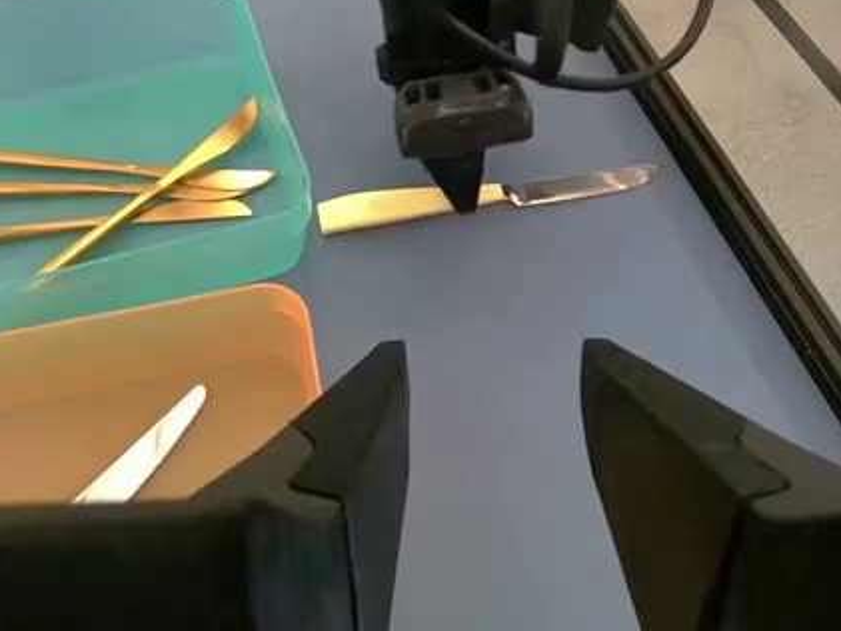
How far ahead of the fingertips is the gold utensil at column 238, row 124, measured along the gripper's pointing direction?
a. 60.7 cm
b. 31.2 cm
-> b. 31.2 cm
distance left right from fingers to the silver knife at column 362, row 210?
a. 4.8 cm to the left
b. 4.8 cm to the right
-> a. 4.8 cm to the left
Distance and direction, both horizontal and vertical, from the gripper's aim to the gold utensil at column 238, row 124?
a. 12.6 cm to the right, 0.0 cm up
b. 12.6 cm to the left, 0.0 cm up
-> b. 12.6 cm to the left, 0.0 cm up
Find the depth of the silver knife at column 362, row 210.
a. 9.2 cm
b. 18.8 cm
c. 38.4 cm
-> c. 38.4 cm
